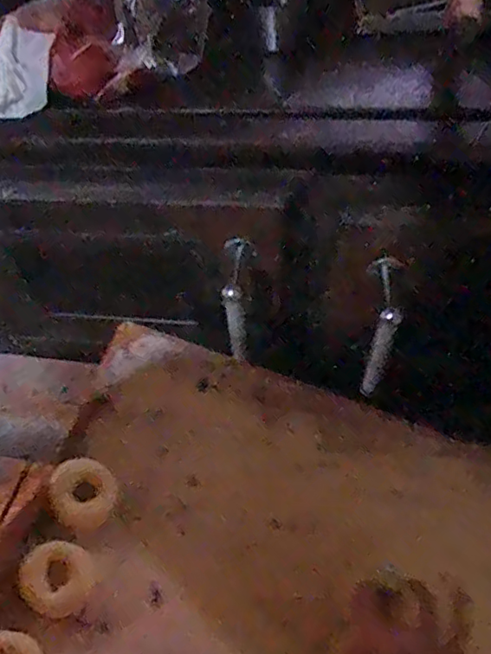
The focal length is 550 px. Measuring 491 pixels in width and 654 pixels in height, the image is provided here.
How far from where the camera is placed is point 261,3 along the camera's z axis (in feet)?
2.139

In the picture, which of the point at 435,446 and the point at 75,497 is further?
the point at 435,446

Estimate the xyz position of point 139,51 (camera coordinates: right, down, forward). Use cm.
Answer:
(-11.6, -30.3, 60.0)

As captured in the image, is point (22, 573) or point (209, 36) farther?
point (209, 36)

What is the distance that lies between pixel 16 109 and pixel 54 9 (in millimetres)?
135

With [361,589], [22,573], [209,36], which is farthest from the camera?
[209,36]

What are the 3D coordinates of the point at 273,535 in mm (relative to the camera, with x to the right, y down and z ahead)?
(29, 223, 597)

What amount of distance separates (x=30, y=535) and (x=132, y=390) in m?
0.183

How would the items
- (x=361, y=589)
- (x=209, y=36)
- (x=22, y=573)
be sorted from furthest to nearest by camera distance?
(x=209, y=36), (x=361, y=589), (x=22, y=573)

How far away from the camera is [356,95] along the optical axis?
64.9 cm

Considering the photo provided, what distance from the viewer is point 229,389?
677 millimetres

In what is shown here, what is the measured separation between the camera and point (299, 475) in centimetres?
63.8

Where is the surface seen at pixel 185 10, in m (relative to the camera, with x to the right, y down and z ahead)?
(-0.066, -0.350, 0.606)

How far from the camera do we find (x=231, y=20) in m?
0.645

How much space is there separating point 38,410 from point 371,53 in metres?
0.849

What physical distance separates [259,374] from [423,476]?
9.07 inches

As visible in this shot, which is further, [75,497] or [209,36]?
[209,36]

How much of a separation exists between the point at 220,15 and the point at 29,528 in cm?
59.4

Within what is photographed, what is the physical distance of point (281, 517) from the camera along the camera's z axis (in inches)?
23.96

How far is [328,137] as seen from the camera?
26.16 inches

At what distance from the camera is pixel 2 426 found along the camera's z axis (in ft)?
3.370

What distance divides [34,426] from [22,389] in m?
0.092

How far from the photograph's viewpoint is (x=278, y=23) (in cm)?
67.9
